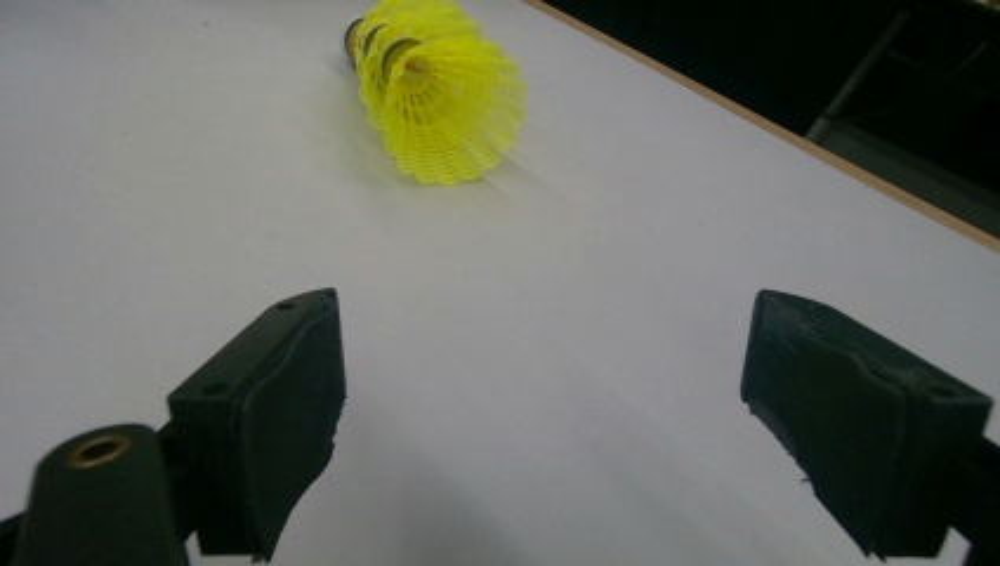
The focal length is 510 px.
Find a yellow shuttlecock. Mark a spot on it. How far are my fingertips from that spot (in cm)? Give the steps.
Where the fingertips would meet: pixel (539, 312), depth ≈ 11.2 cm
Yellow shuttlecock: pixel (442, 88), depth ≈ 23.9 cm
Ahead = object depth - fingertip depth = 23.9 - 11.2 = 12.7 cm
Right of the fingertips ≈ -3.5 cm
Down from the fingertips ≈ -9.7 cm
Total distance = sqrt(ahead^2 + right^2 + down^2) = sqrt(12.7^2 + (-3.5)^2 + (-9.7)^2) = 16.4 cm
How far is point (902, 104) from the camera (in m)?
1.383
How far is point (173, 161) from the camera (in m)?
0.196
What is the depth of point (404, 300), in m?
0.175
